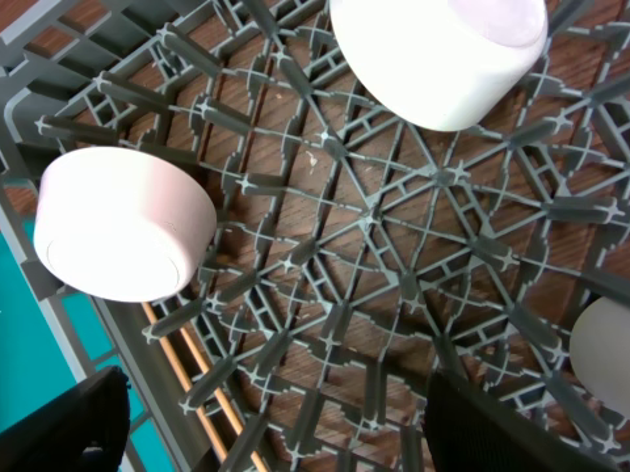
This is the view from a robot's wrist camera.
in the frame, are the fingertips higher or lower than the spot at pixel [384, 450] higher
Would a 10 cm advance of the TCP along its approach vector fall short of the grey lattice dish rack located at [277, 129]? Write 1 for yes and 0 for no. 1
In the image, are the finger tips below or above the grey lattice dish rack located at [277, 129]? below
